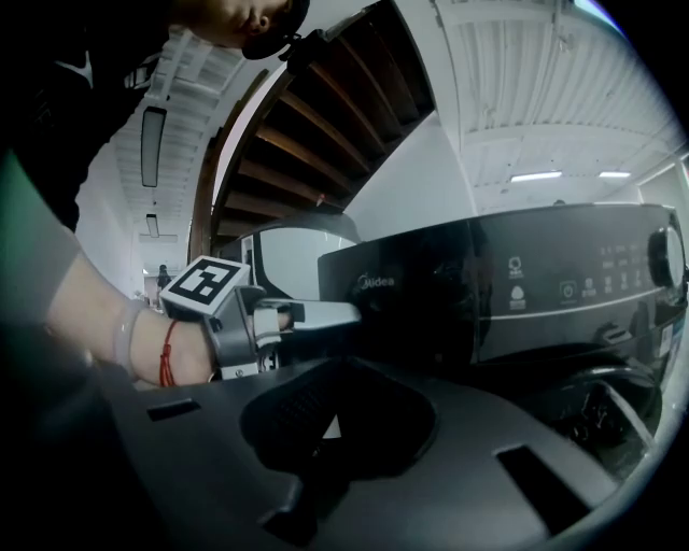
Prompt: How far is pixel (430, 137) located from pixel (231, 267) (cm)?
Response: 214

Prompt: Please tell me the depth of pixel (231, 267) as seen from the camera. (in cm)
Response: 13

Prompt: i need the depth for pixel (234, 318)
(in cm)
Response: 10

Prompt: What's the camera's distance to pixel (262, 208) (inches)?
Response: 50

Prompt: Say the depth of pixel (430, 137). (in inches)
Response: 51

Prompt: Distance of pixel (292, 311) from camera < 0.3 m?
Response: yes

